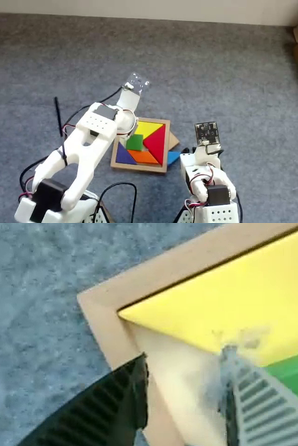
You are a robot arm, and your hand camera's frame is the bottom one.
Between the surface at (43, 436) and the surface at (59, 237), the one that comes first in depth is the surface at (43, 436).
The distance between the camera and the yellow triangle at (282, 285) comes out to 13.4 centimeters.
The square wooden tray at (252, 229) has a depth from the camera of 13.3 centimeters.
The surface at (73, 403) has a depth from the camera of 10.9 centimeters.
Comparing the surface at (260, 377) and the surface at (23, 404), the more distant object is the surface at (23, 404).
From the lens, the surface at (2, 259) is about 15.3 centimeters away.
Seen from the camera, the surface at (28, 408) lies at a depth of 16.3 centimeters.
